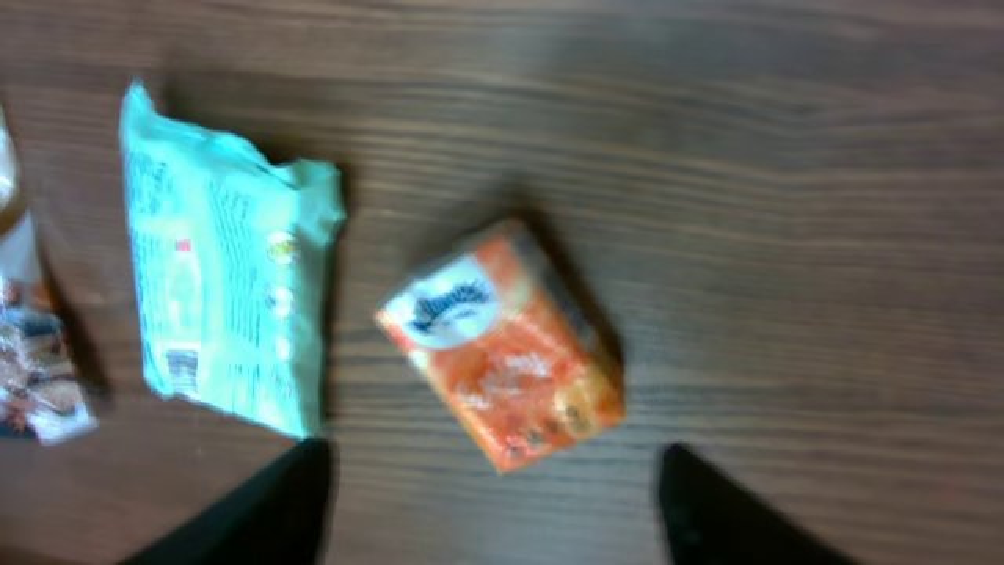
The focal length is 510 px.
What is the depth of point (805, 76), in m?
0.14
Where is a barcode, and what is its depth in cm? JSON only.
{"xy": [182, 358], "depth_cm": 19.5}
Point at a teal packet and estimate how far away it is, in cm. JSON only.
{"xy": [236, 218], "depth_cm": 15.8}
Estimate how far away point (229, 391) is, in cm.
19.8
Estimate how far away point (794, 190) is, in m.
0.15
